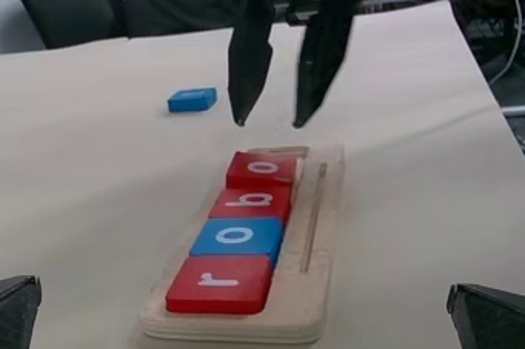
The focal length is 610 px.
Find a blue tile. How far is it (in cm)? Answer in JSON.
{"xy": [190, 99], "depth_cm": 43.1}
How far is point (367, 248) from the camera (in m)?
0.24
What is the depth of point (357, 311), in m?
0.20
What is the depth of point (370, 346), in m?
0.18
